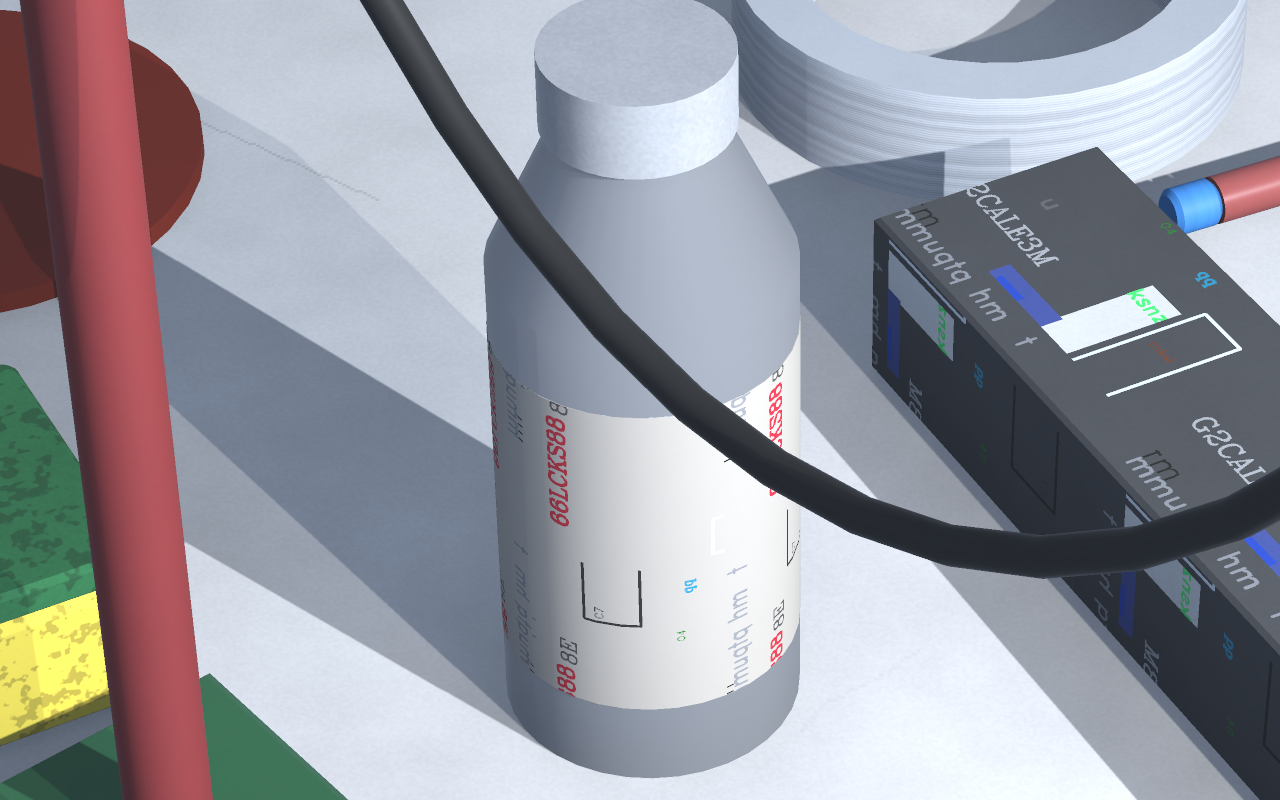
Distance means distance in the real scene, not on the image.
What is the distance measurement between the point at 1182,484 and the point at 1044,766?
0.165 ft

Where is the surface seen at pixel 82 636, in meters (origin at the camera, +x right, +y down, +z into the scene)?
(-0.089, 0.038, 0.728)

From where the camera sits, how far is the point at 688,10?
26.54 inches

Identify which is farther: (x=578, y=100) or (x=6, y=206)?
(x=6, y=206)

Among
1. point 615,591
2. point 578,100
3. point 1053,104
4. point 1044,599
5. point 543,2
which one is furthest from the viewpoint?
point 543,2

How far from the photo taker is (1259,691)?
0.71 meters

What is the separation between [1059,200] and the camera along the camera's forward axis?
78.8 cm

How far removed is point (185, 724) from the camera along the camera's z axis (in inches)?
26.65

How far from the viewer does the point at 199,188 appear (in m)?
0.85

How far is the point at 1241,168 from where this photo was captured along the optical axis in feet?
2.74

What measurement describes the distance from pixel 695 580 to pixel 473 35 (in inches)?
8.59

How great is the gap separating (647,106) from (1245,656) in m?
0.14

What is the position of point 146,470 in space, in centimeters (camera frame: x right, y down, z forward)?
(-7.0, 1.0, 64.5)

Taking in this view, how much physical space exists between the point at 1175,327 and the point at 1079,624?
5.3cm

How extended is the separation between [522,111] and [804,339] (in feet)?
0.29

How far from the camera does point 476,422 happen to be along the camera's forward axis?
79.8cm

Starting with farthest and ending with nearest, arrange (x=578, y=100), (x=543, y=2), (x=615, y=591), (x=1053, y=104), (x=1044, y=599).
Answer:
(x=543, y=2)
(x=1053, y=104)
(x=1044, y=599)
(x=615, y=591)
(x=578, y=100)

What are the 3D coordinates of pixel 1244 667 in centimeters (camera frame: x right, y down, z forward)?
(9.4, 4.2, 70.9)

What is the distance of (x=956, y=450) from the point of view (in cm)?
78.4

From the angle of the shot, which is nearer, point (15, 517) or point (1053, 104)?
point (15, 517)

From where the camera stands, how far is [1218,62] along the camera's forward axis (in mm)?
851

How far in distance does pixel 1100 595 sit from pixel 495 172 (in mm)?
248

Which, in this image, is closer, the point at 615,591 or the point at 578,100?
the point at 578,100
